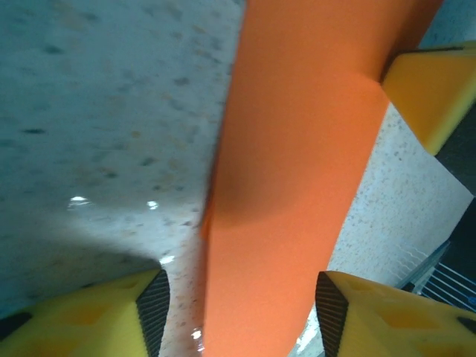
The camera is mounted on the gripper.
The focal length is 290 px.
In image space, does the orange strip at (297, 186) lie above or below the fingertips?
above
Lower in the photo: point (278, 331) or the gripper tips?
point (278, 331)
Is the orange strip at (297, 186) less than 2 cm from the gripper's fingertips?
no
